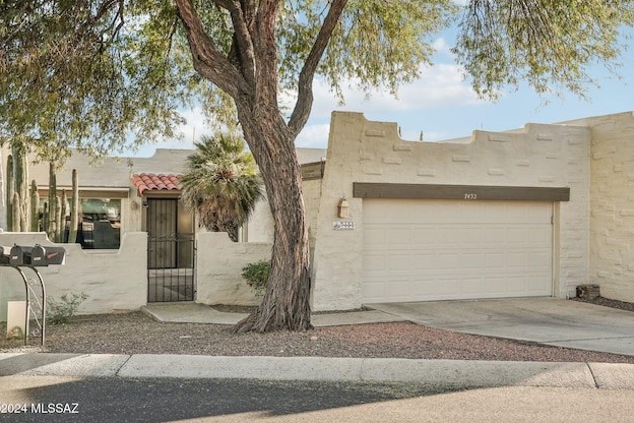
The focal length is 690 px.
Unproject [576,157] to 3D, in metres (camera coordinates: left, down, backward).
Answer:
(-5.67, -1.19, -15.13)

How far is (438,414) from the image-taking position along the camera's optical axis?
620cm

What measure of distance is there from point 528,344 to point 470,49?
20.3 ft

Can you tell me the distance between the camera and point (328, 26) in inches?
427

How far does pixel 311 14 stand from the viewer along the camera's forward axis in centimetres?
1410

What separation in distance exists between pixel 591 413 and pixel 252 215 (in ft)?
45.4

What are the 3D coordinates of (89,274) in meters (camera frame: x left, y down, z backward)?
(4.19, 1.15, -12.77)

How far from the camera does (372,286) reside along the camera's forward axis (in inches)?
538

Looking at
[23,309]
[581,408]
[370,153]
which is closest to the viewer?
[581,408]

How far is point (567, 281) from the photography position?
49.1 feet

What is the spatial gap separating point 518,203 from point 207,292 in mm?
6864

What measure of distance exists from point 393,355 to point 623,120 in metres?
8.86

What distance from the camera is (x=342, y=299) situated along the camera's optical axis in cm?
1310

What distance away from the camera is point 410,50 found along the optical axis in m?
14.4

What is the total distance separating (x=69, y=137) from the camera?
13.4 meters

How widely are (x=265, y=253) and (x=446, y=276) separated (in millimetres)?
3751

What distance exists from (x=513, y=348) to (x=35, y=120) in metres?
8.46

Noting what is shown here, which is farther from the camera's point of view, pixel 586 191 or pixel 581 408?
pixel 586 191

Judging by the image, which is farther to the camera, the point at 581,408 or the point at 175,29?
the point at 175,29

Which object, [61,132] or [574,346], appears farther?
[61,132]

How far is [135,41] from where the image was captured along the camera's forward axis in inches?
530

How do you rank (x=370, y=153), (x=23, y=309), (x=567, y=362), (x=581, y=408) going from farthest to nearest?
(x=370, y=153)
(x=23, y=309)
(x=567, y=362)
(x=581, y=408)

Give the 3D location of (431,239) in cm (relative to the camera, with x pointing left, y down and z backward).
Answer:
(-234, 57, -1417)
